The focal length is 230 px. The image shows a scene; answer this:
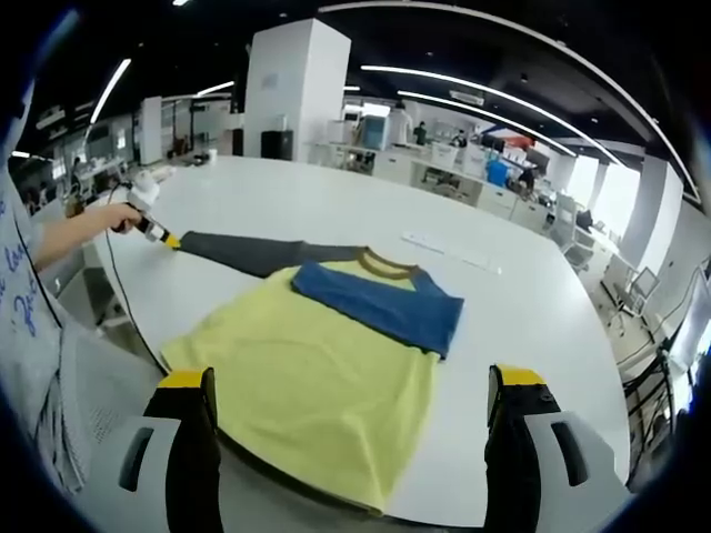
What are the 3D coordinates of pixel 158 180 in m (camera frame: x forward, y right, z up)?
(0.891, -1.054, 0.476)

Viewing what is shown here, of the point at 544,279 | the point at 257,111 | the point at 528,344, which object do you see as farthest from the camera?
the point at 257,111

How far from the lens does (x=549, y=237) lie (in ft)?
5.710

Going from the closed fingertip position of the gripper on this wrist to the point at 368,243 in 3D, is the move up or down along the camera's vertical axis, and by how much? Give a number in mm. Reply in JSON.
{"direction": "up", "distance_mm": 114}

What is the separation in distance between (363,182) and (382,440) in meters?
1.023

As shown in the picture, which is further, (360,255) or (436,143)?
(436,143)

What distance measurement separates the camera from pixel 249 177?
980mm

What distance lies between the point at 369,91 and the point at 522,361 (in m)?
7.125

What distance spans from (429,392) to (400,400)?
0.140 feet

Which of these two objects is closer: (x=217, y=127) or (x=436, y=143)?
(x=436, y=143)

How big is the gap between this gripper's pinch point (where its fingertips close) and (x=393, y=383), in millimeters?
178

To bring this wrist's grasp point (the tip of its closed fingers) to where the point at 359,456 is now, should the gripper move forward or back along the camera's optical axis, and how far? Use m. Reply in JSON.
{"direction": "forward", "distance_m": 0.059}

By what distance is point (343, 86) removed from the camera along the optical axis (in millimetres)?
2741

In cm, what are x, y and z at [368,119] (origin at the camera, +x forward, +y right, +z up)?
(218.9, 18.0, 161.3)

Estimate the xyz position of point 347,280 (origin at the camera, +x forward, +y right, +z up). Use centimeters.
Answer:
(44.0, -0.9, -2.4)

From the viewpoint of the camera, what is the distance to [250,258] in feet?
1.520

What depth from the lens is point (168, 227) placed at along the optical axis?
1.753ft

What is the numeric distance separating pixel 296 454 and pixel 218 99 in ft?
24.363

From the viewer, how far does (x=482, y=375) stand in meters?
0.290

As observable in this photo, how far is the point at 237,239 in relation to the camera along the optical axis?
519 mm

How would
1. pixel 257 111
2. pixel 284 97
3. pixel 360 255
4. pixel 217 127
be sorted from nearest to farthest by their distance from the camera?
1. pixel 360 255
2. pixel 284 97
3. pixel 257 111
4. pixel 217 127

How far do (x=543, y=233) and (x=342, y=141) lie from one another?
2454 mm

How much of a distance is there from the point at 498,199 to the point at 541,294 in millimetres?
1926

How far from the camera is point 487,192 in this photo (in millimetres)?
2001

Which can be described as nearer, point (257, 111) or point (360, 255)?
point (360, 255)

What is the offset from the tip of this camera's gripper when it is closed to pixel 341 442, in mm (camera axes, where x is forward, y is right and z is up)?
(73, -22, -132)

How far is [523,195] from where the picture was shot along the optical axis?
6.148ft
